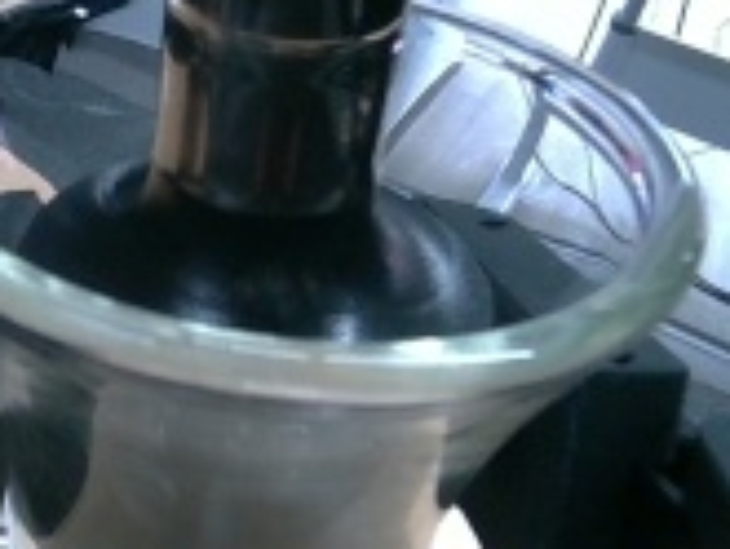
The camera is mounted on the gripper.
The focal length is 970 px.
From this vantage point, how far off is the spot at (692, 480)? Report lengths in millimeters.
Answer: 77 mm from the camera.
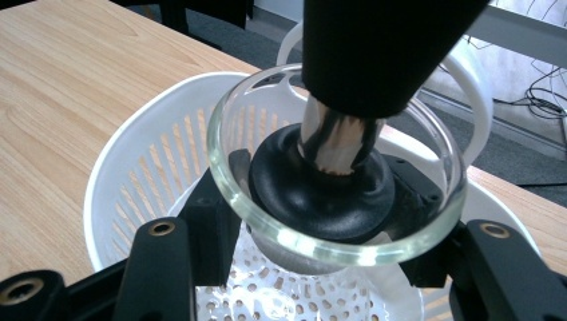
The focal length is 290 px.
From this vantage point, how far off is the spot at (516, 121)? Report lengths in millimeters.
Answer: 1437 mm from the camera.
